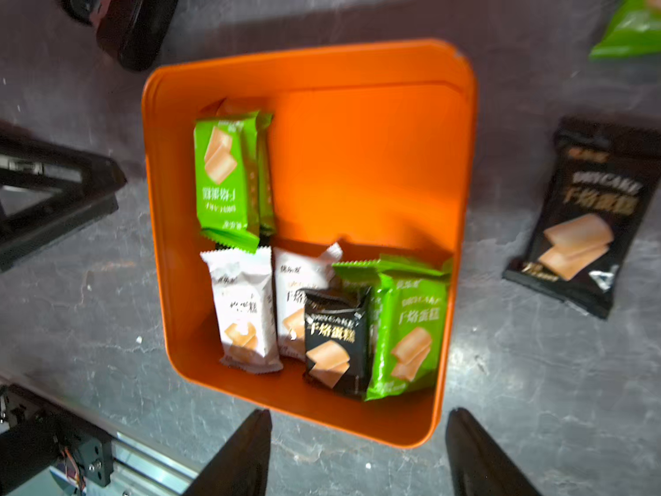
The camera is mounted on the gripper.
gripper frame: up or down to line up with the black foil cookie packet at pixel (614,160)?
up

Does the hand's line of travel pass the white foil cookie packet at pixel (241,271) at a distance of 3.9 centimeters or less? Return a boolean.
false

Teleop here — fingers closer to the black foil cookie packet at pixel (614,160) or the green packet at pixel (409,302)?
the green packet

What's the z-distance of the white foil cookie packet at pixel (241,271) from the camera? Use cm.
21.2 centimeters

